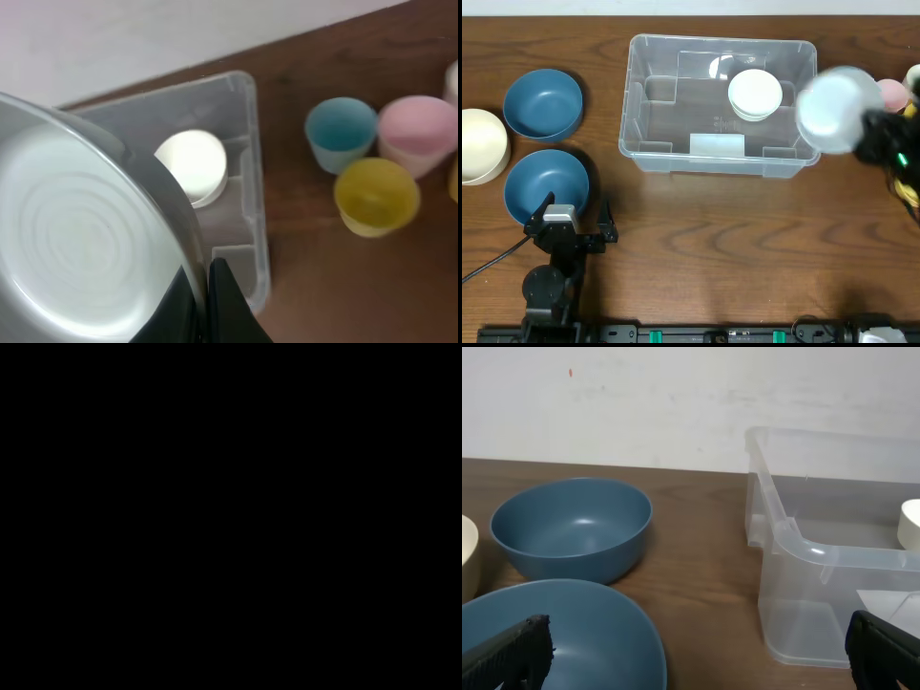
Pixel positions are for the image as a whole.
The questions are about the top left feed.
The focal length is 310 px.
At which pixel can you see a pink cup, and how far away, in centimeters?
(419, 133), 36.8 centimeters

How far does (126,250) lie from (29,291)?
5.3 centimetres

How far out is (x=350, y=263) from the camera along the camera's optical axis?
38.1cm

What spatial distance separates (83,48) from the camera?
0.52 meters

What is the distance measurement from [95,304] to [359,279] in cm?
32.8

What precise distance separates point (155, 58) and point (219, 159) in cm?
27.0

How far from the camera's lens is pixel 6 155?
0.11 m

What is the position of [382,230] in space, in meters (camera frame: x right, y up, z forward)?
(0.152, -0.060, 0.323)

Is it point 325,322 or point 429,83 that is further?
point 429,83

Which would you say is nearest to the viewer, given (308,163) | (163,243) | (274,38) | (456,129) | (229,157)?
(163,243)

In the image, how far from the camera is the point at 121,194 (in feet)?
0.36

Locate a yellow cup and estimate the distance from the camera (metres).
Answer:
[375, 194], 0.374 metres

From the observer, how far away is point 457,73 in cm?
35.8

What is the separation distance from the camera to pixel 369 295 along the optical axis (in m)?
0.36

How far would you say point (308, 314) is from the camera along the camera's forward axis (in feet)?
1.21

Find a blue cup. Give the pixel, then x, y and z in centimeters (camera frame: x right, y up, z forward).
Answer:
(340, 133), at (13.7, 4.7, 39.8)

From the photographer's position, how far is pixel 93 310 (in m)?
0.13

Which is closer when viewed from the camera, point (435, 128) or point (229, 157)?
point (435, 128)

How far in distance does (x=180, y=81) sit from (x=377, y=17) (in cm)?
34.6

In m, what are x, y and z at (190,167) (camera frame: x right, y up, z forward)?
(-0.056, 0.006, 0.451)
